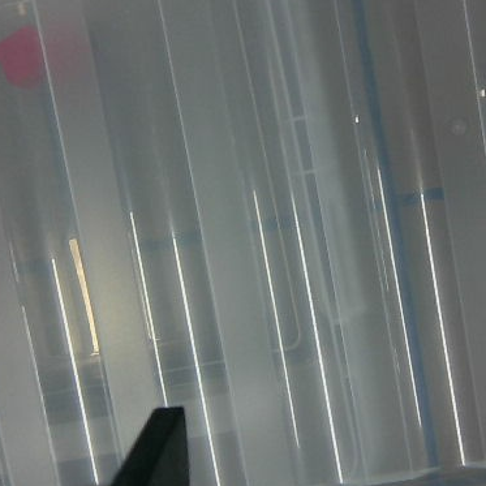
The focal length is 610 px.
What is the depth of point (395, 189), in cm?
48.2
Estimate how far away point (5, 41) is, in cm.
46.8
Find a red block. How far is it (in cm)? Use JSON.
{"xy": [20, 55], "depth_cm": 46.8}
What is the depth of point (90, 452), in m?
0.494
